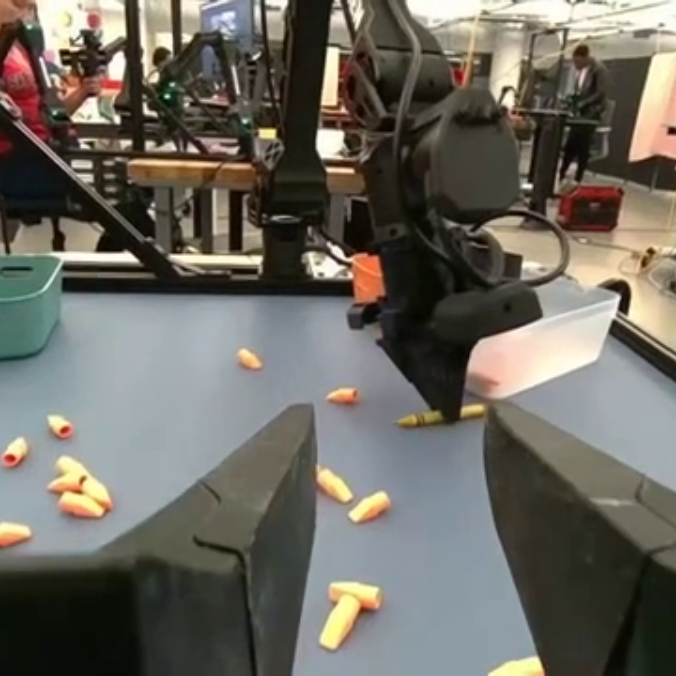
fingertips to the yellow crayon near column 427, row 419: 14.5 inches.
